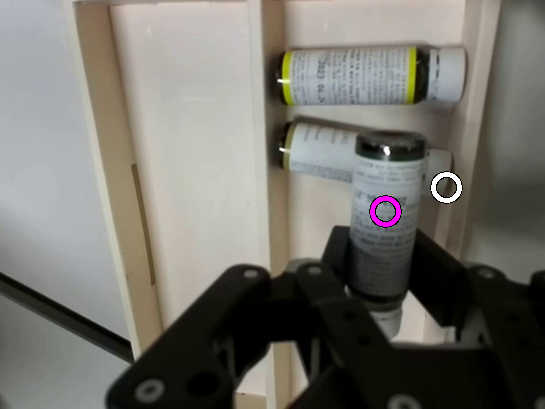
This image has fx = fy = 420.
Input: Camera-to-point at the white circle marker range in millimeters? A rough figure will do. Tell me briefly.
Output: Its depth is about 188mm.
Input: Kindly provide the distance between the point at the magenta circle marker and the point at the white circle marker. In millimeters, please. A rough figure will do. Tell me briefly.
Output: Estimated: 67mm.
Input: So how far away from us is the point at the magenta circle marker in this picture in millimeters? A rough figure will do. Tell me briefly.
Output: Roughly 137mm.
